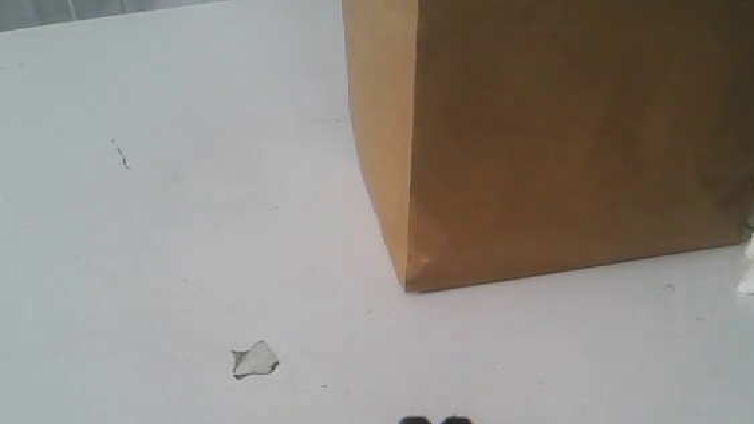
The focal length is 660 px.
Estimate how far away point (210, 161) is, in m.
0.444
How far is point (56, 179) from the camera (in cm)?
41.9
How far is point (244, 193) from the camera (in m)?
0.418
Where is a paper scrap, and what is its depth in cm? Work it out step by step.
Pixel: (252, 357)
Opposite edges: (231, 369), (274, 353)
Apparent span = √((274 − 231)² + (369 − 353)²) = 46 px
Actual span ≈ 2.1 cm
Depth = focal length × actual span / apparent span = 660 × 2.1 / 46 = 30.1 cm
